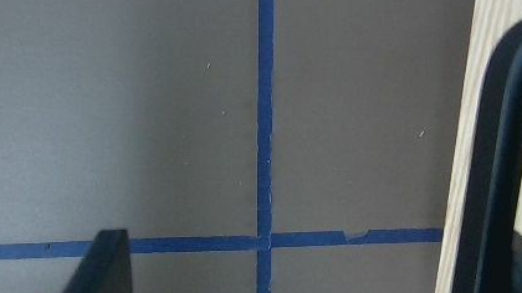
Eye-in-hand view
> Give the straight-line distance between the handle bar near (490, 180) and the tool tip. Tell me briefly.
The gap is 56 millimeters.
